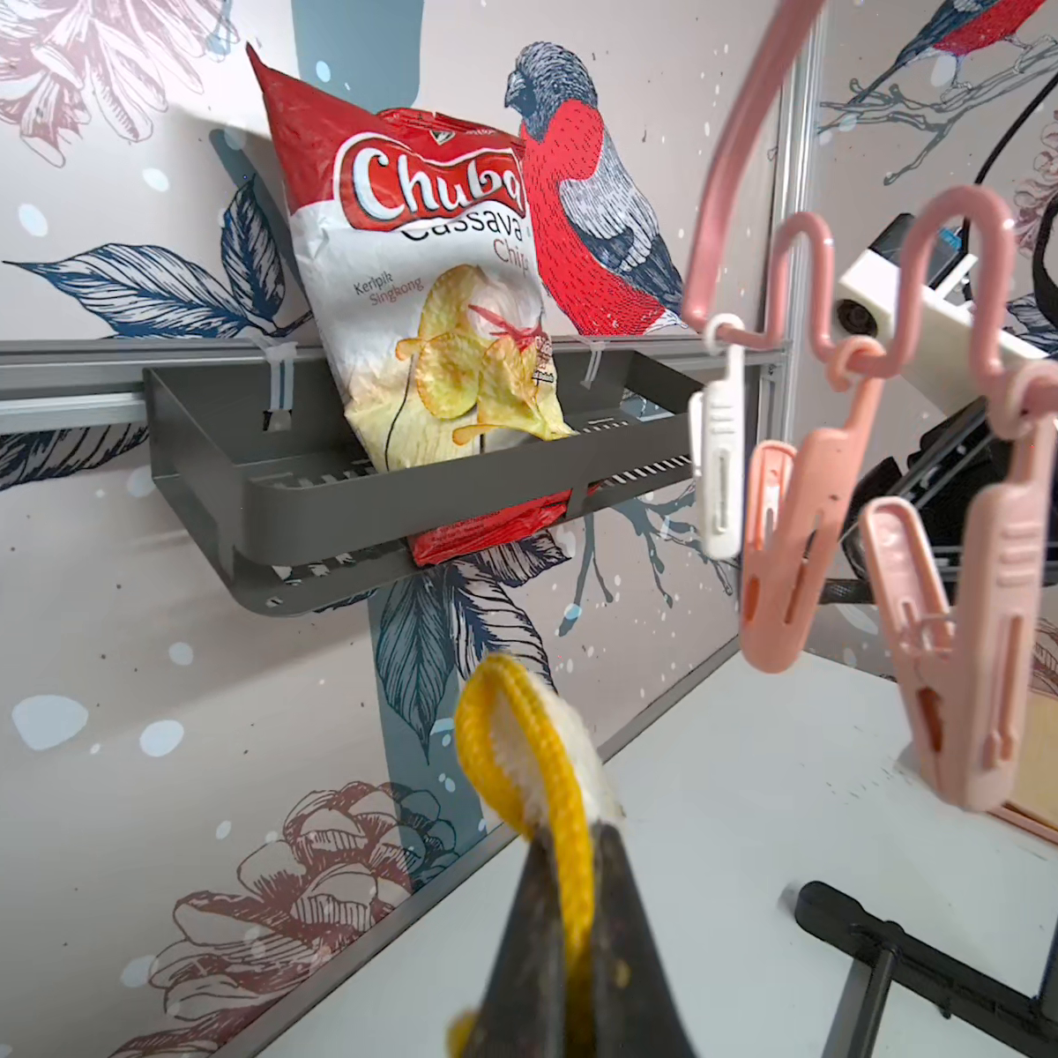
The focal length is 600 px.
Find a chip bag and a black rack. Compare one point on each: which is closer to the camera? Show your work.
Chip bag: at (406, 196), depth: about 33.4 cm
Black rack: at (301, 523), depth: about 24.0 cm
Depths: 24.0 < 33.4
Answer: black rack
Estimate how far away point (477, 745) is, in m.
0.11
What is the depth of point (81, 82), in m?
0.30
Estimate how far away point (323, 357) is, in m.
0.34
